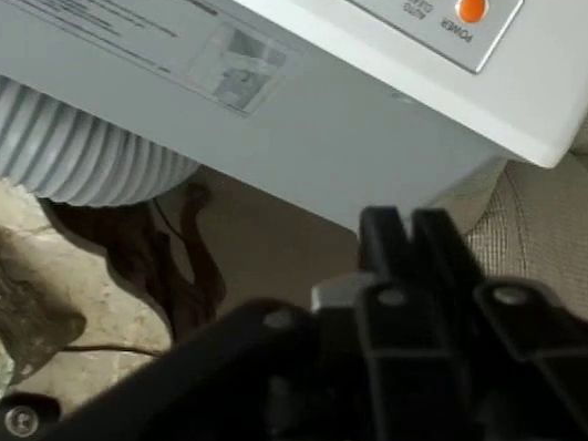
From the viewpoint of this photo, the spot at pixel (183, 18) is 41.1 cm away.
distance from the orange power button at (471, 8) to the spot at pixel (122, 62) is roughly 18.6 cm
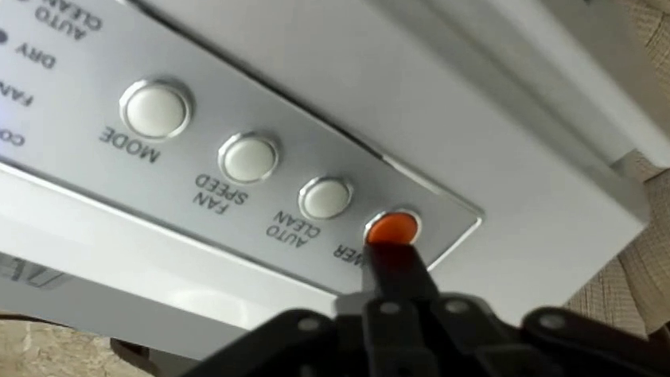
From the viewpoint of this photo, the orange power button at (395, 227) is 17.0 cm away.
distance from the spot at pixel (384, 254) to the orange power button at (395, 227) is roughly 1.3 cm
